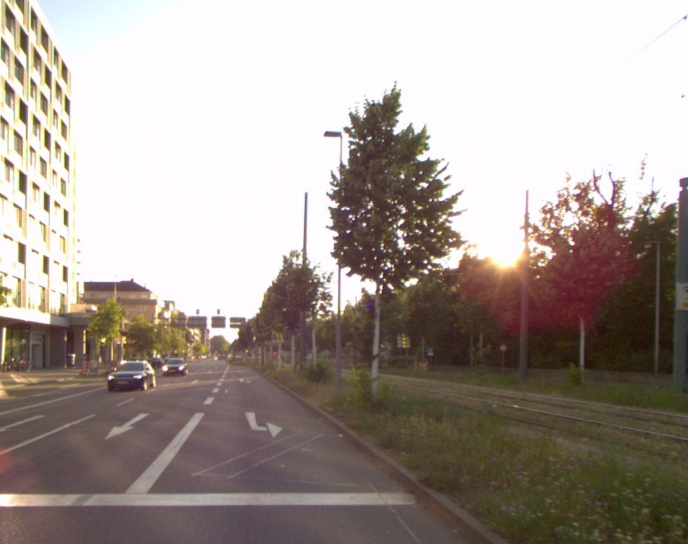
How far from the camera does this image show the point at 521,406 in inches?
713

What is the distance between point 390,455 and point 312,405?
825 centimetres

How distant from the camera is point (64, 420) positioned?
44.5 feet

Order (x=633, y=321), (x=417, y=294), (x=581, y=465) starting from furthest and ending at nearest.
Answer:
(x=417, y=294) → (x=633, y=321) → (x=581, y=465)

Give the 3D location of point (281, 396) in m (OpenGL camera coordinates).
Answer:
(-2.63, -4.95, -21.93)

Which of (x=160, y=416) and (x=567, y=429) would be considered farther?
(x=160, y=416)

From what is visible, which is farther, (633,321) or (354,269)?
(633,321)

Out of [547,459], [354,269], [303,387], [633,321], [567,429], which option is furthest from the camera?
[633,321]

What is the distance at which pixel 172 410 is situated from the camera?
1611 centimetres

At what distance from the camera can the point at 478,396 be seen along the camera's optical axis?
21936 millimetres

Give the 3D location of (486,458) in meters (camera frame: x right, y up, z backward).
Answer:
(1.78, -2.48, -7.66)

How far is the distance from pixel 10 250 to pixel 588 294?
1459 inches

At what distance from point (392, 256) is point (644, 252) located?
33.2m

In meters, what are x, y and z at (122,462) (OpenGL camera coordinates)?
(-3.52, -2.99, -8.00)

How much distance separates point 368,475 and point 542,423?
7.39 m

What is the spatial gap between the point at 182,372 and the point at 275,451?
120 feet

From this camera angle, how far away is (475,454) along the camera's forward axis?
315 inches

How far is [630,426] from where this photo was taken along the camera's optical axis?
13902 mm

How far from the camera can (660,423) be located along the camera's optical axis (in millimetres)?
14696

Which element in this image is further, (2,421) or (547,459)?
(2,421)

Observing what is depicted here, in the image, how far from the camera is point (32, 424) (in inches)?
502

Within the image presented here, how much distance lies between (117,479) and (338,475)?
3117 millimetres

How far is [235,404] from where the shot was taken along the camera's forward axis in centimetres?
1831
